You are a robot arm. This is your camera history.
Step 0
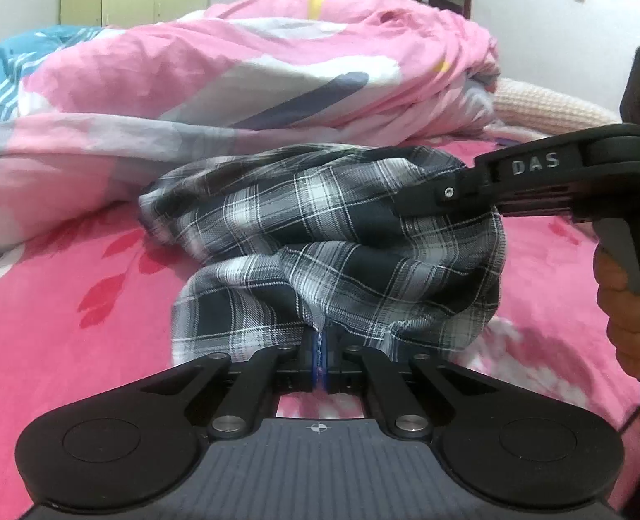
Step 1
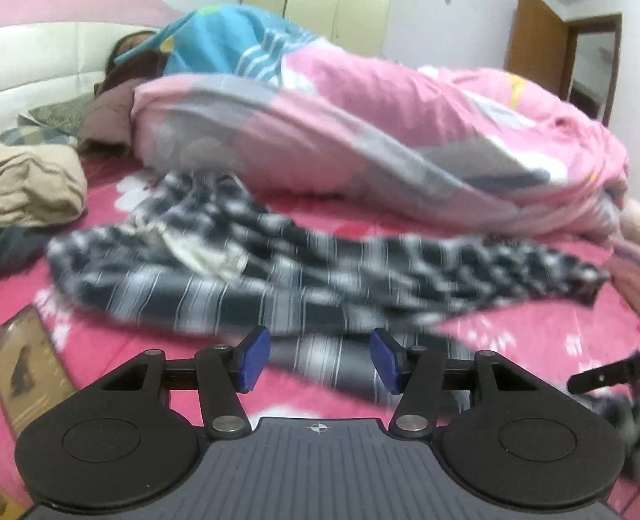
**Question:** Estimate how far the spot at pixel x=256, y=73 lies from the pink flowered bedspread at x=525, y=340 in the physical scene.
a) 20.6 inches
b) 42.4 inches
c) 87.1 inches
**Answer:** a

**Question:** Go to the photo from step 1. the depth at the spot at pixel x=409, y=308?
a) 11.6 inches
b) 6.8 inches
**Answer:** a

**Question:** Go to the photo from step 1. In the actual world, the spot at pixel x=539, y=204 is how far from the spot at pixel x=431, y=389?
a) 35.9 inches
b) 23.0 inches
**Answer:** b

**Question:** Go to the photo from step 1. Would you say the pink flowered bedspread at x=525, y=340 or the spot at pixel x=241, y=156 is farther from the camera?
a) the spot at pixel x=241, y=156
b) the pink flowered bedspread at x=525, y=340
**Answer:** a

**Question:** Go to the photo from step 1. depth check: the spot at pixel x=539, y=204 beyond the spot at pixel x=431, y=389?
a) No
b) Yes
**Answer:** b

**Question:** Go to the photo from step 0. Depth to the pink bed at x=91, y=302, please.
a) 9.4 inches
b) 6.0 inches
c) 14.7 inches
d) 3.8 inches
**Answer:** a

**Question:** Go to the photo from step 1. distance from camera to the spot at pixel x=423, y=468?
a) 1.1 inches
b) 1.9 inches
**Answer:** b

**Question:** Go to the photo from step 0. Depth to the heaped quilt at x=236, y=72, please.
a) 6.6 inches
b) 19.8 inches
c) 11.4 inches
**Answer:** c

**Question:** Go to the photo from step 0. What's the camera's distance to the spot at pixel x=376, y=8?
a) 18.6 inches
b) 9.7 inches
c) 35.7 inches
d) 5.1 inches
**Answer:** a

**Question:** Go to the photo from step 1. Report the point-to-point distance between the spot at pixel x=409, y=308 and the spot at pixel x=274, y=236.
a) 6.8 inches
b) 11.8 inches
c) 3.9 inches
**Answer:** a

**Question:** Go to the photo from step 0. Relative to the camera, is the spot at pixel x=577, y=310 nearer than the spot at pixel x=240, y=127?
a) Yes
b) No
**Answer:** a

